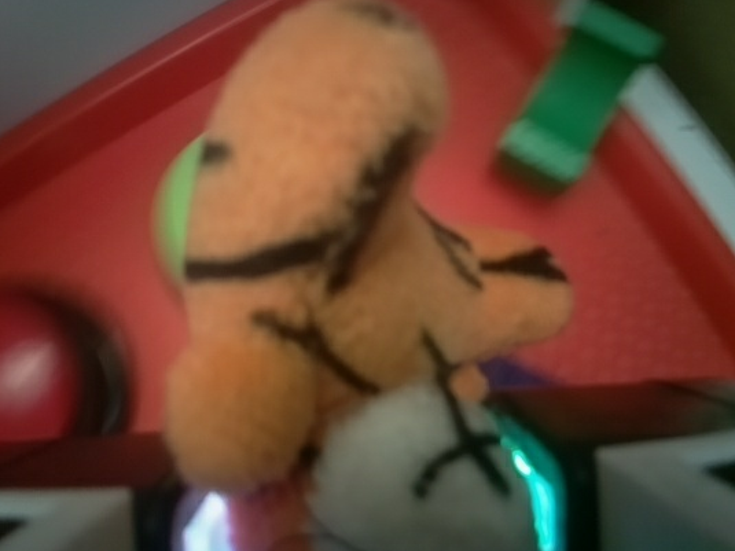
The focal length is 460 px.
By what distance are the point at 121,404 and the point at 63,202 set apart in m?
0.087

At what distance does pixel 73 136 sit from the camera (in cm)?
18.1

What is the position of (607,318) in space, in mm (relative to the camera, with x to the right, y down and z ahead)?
(99, 17, 184)

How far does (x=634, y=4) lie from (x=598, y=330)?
0.499 ft

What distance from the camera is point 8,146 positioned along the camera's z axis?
6.90 inches

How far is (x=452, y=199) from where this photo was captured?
0.190m

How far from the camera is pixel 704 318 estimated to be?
187 mm

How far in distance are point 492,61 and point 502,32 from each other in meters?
0.014

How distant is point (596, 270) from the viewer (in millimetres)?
188

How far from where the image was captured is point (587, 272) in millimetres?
187

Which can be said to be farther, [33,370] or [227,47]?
[227,47]

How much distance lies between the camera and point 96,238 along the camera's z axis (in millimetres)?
179

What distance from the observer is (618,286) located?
0.615 ft

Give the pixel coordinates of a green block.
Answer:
(579,92)

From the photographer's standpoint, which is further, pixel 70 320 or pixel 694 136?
pixel 694 136

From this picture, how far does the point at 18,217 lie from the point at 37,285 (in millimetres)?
33

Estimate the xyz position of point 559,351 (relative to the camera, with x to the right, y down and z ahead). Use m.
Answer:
(0.077, 0.030, 0.180)
